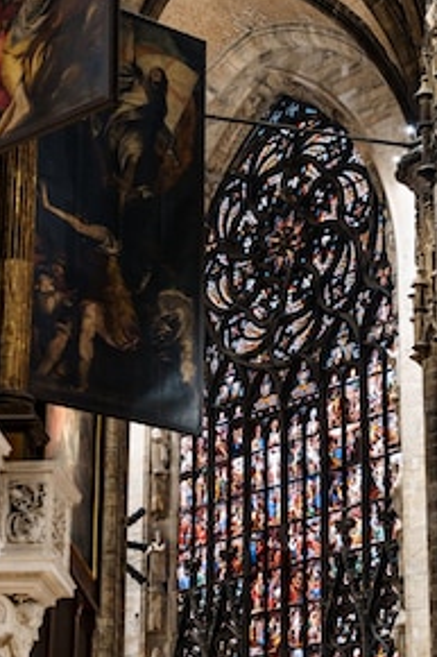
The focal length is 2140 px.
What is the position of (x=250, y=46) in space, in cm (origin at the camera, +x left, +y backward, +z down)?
(-48, -3247, -429)

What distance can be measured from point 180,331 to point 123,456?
1209 centimetres

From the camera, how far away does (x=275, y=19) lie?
106 feet

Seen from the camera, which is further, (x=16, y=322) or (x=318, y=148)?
(x=318, y=148)

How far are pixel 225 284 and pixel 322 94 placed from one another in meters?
3.28

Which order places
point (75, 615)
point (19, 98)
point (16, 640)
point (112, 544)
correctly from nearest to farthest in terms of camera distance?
point (19, 98), point (16, 640), point (75, 615), point (112, 544)

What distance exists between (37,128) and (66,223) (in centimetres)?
523

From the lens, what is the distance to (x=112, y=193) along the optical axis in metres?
16.4

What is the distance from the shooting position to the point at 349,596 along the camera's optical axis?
2885cm

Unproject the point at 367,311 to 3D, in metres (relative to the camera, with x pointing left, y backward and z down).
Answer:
(-2.13, -30.52, -0.24)

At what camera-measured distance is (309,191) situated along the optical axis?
32.1m

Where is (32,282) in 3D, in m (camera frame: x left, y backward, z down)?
(1.36, -15.67, -0.34)

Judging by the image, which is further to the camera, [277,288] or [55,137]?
[277,288]

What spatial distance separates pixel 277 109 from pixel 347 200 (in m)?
2.27

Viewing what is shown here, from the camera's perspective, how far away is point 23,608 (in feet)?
48.1

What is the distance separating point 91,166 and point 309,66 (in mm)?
16228

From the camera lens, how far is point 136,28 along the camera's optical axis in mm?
16530

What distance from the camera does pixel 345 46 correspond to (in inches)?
1243

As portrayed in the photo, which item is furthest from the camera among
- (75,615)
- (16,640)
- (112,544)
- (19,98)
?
(112,544)

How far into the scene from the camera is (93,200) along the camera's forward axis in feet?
53.9

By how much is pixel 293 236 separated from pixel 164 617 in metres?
5.97

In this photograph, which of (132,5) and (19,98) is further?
(132,5)

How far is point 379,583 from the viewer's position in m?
28.5
